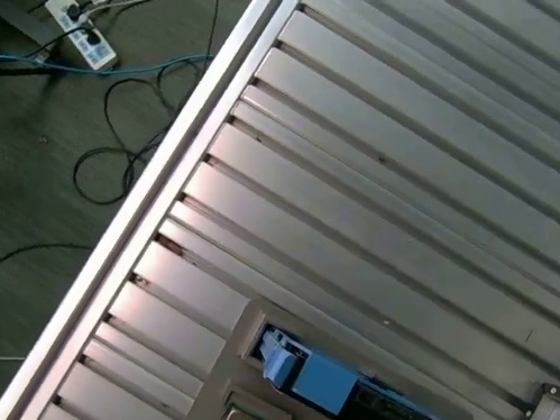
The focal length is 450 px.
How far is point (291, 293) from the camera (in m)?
0.381
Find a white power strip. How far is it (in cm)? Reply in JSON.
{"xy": [99, 55], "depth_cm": 120.6}
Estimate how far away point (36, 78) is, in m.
1.214
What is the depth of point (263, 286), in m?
0.381
